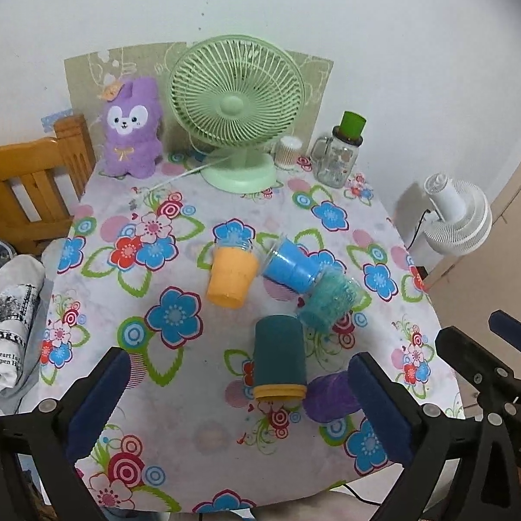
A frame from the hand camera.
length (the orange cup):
8.8 centimetres.
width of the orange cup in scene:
5.9 centimetres.
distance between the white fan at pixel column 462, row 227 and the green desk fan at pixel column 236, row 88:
79.0 centimetres.
